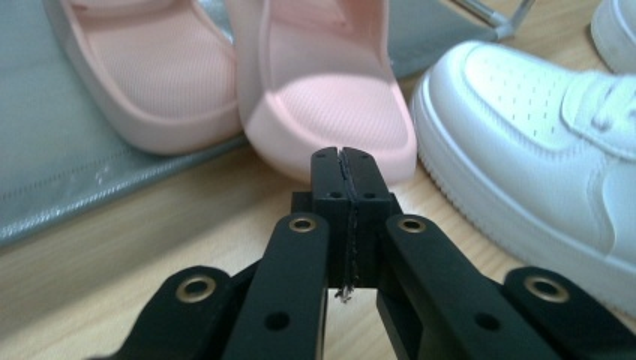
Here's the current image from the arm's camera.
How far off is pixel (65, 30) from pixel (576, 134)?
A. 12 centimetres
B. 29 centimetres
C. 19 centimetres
B
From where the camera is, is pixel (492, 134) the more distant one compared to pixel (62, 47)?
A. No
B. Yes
A
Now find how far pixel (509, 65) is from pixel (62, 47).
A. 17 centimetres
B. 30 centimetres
B
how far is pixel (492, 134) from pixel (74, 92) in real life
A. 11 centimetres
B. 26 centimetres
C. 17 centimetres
B
